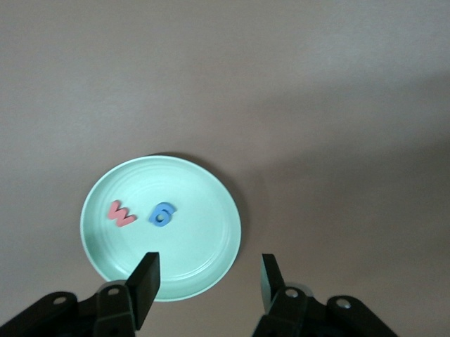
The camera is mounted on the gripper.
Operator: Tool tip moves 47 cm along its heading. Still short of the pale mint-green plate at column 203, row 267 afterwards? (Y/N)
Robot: N.
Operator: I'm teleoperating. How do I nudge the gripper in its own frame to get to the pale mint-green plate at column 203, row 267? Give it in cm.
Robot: left: 2.3, down: 8.8 and forward: 20.4
